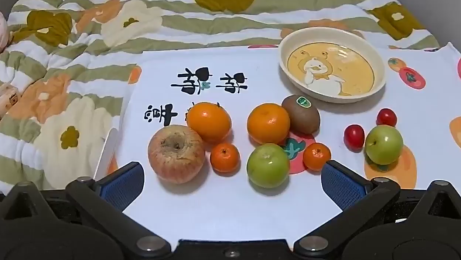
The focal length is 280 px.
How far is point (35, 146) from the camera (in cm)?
62.8
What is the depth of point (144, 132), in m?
0.41
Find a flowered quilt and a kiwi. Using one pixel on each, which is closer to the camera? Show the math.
Flowered quilt: pixel (79, 38), depth ~ 95.5 cm
Kiwi: pixel (305, 119), depth ~ 37.2 cm
Depths: 37.2 < 95.5
Answer: kiwi
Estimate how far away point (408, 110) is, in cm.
40.7
